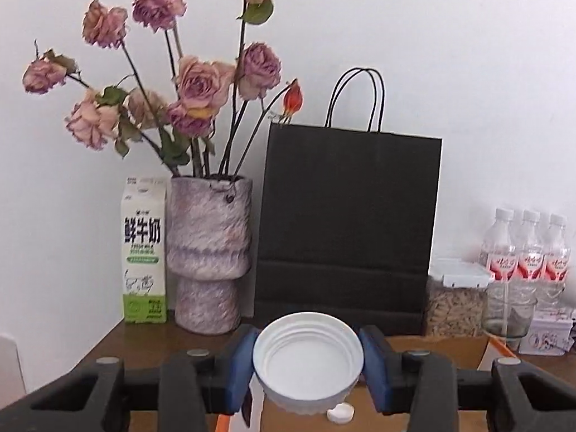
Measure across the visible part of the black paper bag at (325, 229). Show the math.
True size ≈ 25.0 cm
Endpoints: (259, 223), (432, 239)
Size in pixels = √((432 - 259)² + (239 - 223)²) = 174 px
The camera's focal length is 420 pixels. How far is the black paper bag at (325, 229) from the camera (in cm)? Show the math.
Depth = focal length · true size / size in pixels = 420 · 25.0 / 174 = 60.3 cm
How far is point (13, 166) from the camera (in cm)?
68.4
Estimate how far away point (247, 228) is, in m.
0.626
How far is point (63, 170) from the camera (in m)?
0.687
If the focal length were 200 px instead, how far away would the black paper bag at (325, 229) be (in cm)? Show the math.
Depth = focal length · true size / size in pixels = 200 · 25.0 / 174 = 28.7 cm
